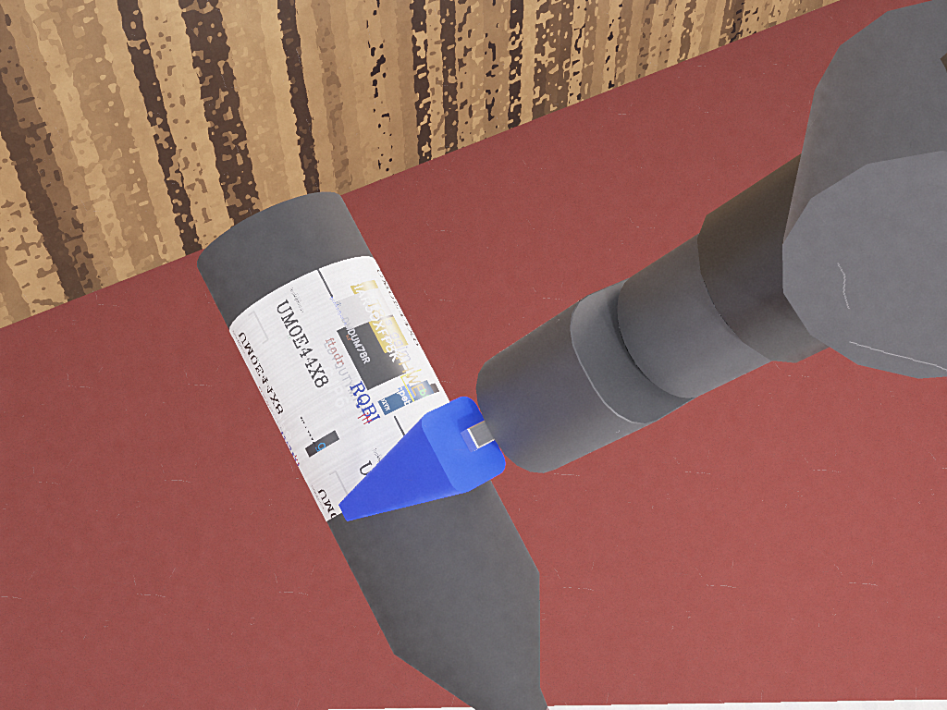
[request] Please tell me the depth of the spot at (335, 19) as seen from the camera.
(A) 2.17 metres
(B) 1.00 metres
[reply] A
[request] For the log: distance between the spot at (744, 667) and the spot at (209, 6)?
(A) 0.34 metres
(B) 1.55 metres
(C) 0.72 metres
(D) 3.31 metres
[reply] B
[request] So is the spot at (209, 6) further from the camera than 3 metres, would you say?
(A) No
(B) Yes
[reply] A
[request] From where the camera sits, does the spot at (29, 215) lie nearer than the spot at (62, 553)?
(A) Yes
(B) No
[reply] B
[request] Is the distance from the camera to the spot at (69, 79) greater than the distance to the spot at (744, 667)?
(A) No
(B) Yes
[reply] B
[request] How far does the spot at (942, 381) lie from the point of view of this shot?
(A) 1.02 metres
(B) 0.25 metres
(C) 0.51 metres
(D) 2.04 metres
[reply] D
